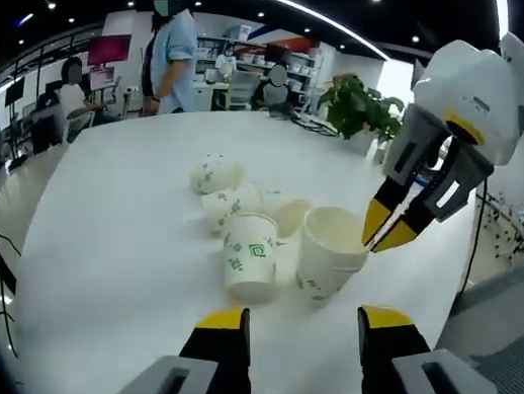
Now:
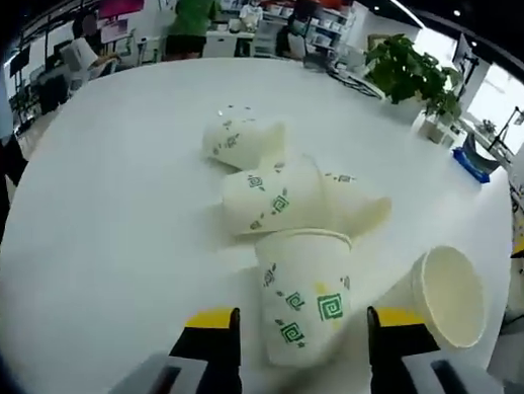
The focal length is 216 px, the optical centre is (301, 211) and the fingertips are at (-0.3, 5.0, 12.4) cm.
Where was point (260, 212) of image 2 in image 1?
[224, 213]
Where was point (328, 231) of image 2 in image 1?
[258, 213]
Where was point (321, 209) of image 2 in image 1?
[260, 210]
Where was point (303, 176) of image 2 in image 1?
[249, 192]
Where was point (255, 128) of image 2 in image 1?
[223, 167]
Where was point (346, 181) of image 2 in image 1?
[277, 193]
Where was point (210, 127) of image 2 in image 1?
[194, 169]
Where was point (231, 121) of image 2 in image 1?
[207, 163]
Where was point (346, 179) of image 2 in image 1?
[277, 192]
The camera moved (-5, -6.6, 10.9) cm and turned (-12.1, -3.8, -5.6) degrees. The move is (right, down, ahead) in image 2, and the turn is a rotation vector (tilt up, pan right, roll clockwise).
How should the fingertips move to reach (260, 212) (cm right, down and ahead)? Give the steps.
Match in image 1: (224, 213)
Lens distortion: small
Corrected for the turn = (224, 213) rotated by (12.1, 3.8, 5.6) degrees = (241, 160)
Parallax in y = 160 - 212 = -52 px
Pixels from centre = 160 - 211 = -51 px
Depth = (focal length * move down - pixels from centre * move ahead) / parallax = (216 * (-6.6) - (-51) * 10.9) / (-52) = (-1425.6 - (-555.9)) / (-52) = -869.7 / (-52) = 16.7 cm
Right of the camera = (x - centre x) * depth / focal length = (260 - 301) * 16.7 / 216 = -3.2 cm
Down from the camera = (y - centre y) * depth / focal length = (212 - 211) * 16.7 / 216 = 0.1 cm
From the fingertips = (right, down, depth) - fingertips = (-3.2, 0.1, 16.7) - (-0.3, 5.0, 12.4) = (-2.9, -4.9, 4.3) cm
Would the fingertips close on that exact spot? no
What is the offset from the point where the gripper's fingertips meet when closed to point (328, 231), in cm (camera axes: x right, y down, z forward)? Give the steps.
Match in image 1: (258, 213)
Lens distortion: small
Corrected for the turn = (258, 213) rotated by (12.1, 3.8, 5.6) degrees = (274, 163)
Parallax in y = 163 - 231 = -68 px
Pixels from centre = 163 - 211 = -48 px
Depth = (focal length * move down - pixels from centre * move ahead) / parallax = (216 * (-6.6) - (-48) * 10.9) / (-68) = (-1425.6 - (-523.2)) / (-68) = -902.4 / (-68) = 13.3 cm
Right of the camera = (x - centre x) * depth / focal length = (328 - 301) * 13.3 / 216 = 1.7 cm
Down from the camera = (y - centre y) * depth / focal length = (231 - 211) * 13.3 / 216 = 1.2 cm
From the fingertips = (right, down, depth) - fingertips = (1.7, 1.2, 13.3) - (-0.3, 5.0, 12.4) = (2.0, -3.8, 0.9) cm
Would the fingertips close on that exact spot? no
